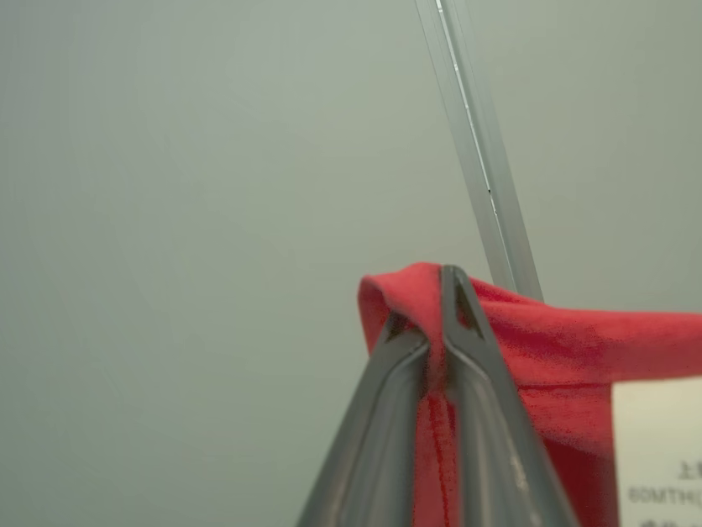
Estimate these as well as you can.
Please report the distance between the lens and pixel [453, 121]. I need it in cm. Depth: 55.7 centimeters.
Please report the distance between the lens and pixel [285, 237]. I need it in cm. Depth: 58.5 centimeters.
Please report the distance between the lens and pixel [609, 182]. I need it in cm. Depth: 56.1 centimeters.
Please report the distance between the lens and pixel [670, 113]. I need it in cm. Depth: 54.2 centimeters.
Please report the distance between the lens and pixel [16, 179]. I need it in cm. Depth: 56.8 centimeters.
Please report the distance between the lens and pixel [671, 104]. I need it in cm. Depth: 54.1 centimeters.
